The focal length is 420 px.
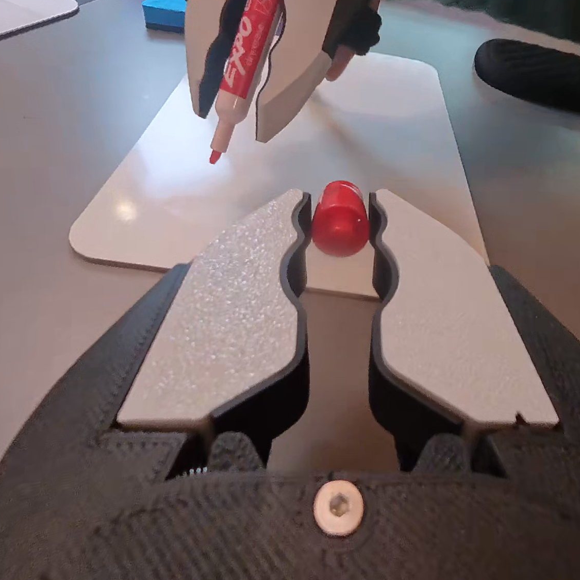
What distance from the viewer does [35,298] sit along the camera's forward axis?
206 mm

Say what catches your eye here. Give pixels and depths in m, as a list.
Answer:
- cap (340, 219): 0.119 m
- blank whiteboard (371, 114): 0.327 m

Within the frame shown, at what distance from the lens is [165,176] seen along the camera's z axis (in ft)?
0.852

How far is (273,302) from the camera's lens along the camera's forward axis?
0.087m

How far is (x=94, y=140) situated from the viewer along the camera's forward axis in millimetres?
278

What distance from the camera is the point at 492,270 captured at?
0.293ft

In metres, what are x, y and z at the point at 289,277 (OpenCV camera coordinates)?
(0.001, -0.004, 0.098)

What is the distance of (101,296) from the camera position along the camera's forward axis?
0.686 ft

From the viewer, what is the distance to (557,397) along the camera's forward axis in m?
0.066

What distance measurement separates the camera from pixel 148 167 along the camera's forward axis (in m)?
0.264

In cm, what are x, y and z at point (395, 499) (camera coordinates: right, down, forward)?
(1.3, 2.5, 5.4)
